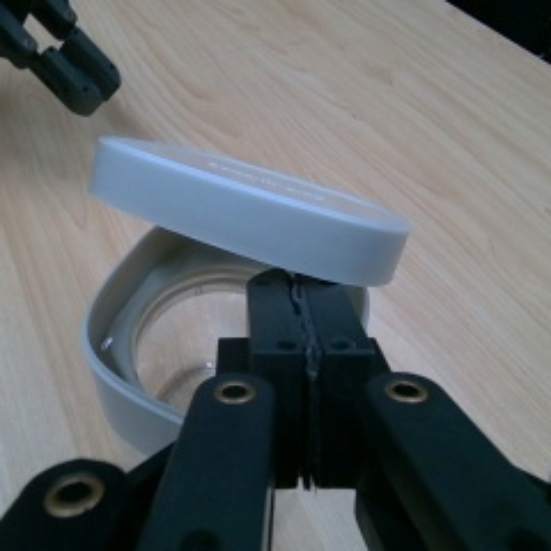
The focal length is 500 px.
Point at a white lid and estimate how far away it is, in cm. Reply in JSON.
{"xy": [249, 210], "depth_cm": 9.2}
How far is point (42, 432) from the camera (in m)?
0.219
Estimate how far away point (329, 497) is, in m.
0.210
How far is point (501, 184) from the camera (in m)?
0.358
